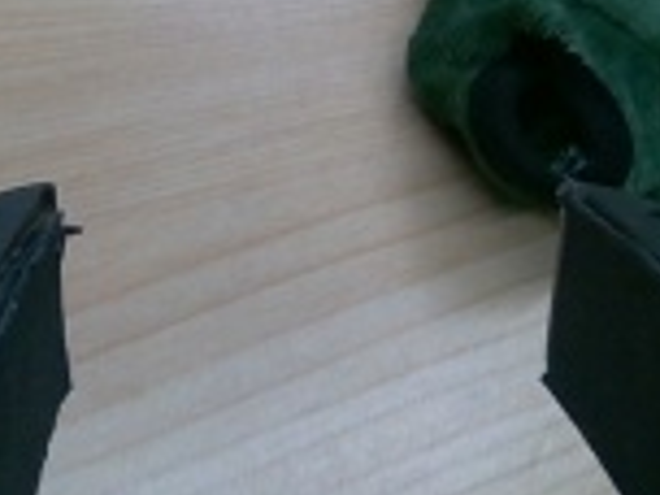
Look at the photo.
Point [349, 293] to point [432, 80], how far, in millimetres? -> About 56 mm.
Could you estimate how far point [462, 280] is from the camera, in millimetres? -> About 214 mm.
Measure point [484, 32] to point [240, 97], straight line. I need it in millimetres. -> About 59 mm.
Tell me the distance between the camera and point [484, 32]. I need it in millimetres. -> About 225 mm.
What distance separates point [432, 80] from the camera, in millimetres? -> About 225 mm.
